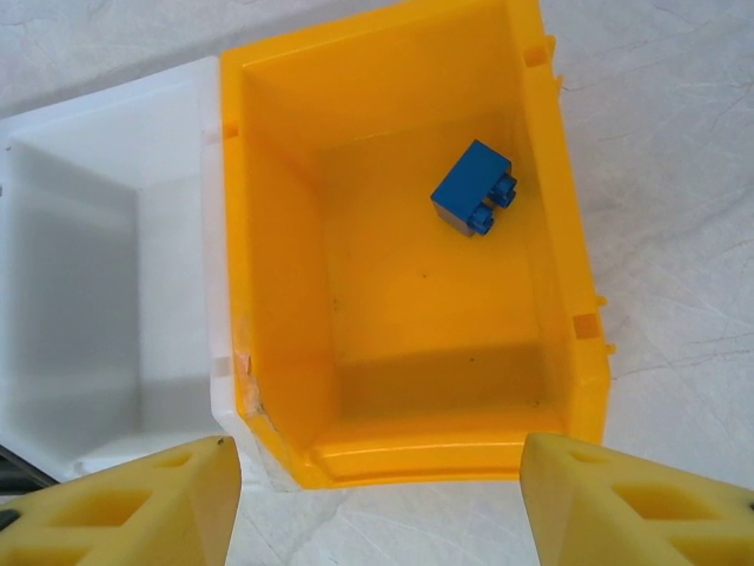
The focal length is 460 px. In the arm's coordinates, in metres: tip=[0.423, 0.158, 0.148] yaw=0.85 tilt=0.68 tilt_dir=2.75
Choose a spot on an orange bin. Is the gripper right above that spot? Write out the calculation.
Orange bin: pixel (283, 295)
Going straight down, the gripper lands at: (447, 407)
Error right in the picture ≈ -0.062 m
Error up in the picture ≈ 0.049 m
Picture right, in the arm's axes = (cos(yaw), sin(yaw)) = (cos(0.85), sin(0.85)) = (0.660, 0.751)
Picture up, in the arm's axes = (-sin(yaw), cos(yaw)) = (-0.751, 0.660)
Move = error right × picture right + error up × picture up = -0.062 × (0.660, 0.751) + 0.049 × (-0.751, 0.660) = (-0.078, -0.014) m
Target = tip + move = (0.423, 0.158) + (-0.078, -0.014) = (0.345, 0.144) m
Distance to move = √((-0.078)² + (-0.014)²) = 0.079 m
Lined up (within 0.02 m)? 0.079 ≥ 0.02, so no
